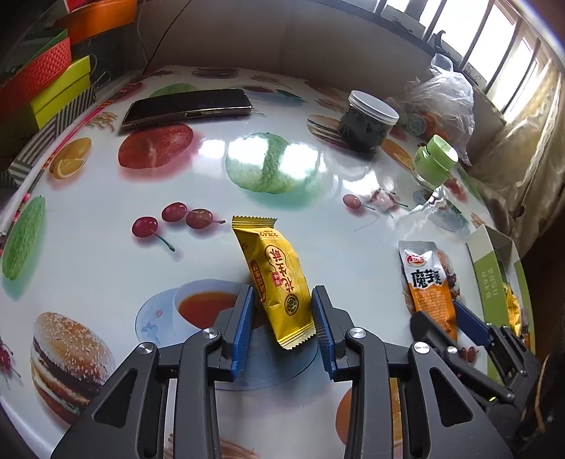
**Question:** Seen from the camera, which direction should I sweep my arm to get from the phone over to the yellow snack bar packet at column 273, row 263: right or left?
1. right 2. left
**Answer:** 1

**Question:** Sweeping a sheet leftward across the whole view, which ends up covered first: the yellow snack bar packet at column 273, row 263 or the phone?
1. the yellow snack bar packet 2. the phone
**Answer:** 1

